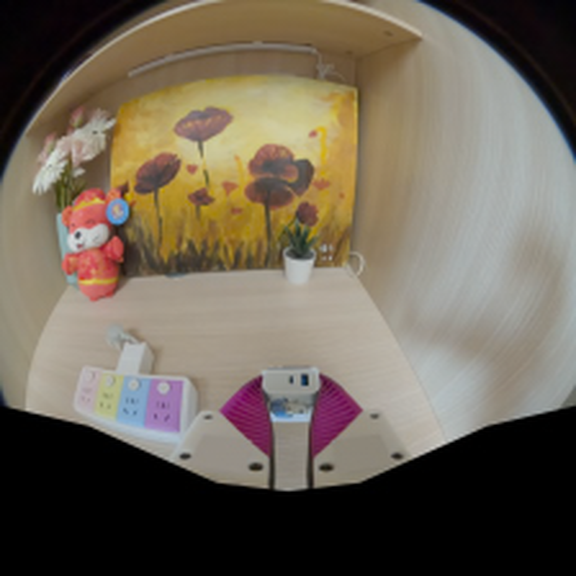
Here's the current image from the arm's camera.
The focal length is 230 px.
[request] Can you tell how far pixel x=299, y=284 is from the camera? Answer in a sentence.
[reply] The distance from the camera to pixel x=299, y=284 is 42.4 centimetres.
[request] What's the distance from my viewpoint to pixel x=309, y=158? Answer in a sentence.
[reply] Pixel x=309, y=158 sits 35.9 centimetres from the camera.
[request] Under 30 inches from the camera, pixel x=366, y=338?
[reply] yes
